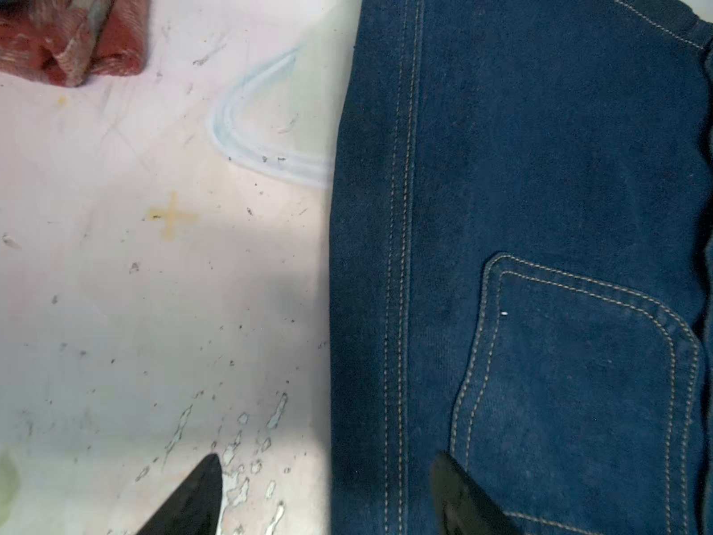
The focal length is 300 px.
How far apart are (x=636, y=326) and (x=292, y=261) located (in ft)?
0.585

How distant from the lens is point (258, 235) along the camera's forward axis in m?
0.155

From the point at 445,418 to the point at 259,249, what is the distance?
0.389 ft

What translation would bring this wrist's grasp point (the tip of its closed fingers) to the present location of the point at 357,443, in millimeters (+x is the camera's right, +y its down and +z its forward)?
(11, 20, 46)

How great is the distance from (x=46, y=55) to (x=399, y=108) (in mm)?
179

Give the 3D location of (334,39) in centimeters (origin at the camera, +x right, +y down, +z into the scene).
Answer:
(-1.5, -12.7, 19.0)

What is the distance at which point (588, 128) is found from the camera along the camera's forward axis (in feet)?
0.651

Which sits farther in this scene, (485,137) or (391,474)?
(485,137)

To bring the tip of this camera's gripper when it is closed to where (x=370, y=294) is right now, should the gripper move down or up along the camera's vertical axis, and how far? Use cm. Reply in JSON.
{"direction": "up", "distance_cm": 4.4}

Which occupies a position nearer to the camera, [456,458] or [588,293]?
[456,458]

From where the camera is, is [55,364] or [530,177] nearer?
[55,364]

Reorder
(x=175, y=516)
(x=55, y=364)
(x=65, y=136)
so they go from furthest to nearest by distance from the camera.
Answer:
(x=65, y=136), (x=55, y=364), (x=175, y=516)

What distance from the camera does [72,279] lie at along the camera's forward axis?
0.431 feet

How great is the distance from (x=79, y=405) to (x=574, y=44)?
332 millimetres

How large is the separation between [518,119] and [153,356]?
23.0cm

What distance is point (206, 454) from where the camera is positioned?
127 mm

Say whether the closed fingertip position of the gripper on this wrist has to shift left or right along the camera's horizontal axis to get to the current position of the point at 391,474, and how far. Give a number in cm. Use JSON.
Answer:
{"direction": "right", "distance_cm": 2.7}

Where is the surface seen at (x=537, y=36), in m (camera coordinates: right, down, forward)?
(0.108, -0.130, 0.206)

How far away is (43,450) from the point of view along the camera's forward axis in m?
0.114

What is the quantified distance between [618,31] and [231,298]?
283mm

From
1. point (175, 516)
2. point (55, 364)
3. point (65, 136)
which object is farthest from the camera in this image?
point (65, 136)

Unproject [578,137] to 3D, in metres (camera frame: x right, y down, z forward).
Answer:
(0.127, -0.069, 0.195)

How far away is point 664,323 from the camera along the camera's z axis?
0.169 meters

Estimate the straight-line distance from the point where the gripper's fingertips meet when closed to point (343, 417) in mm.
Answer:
50

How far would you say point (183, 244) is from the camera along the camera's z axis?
146mm

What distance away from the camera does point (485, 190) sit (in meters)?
0.171

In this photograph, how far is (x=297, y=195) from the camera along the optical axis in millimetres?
164
